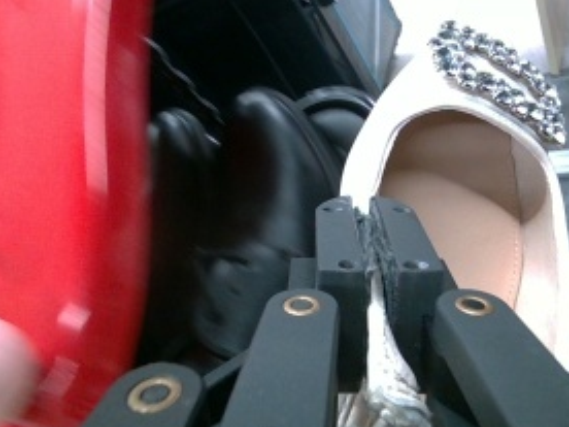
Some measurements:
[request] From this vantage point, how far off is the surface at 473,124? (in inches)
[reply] Maybe 6.4 in.
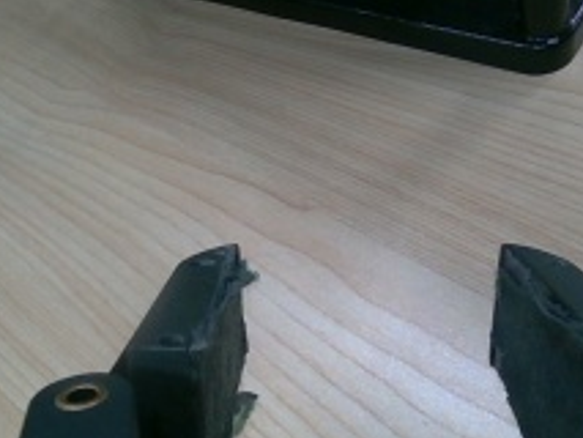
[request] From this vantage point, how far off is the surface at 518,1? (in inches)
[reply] Maybe 8.1 in.
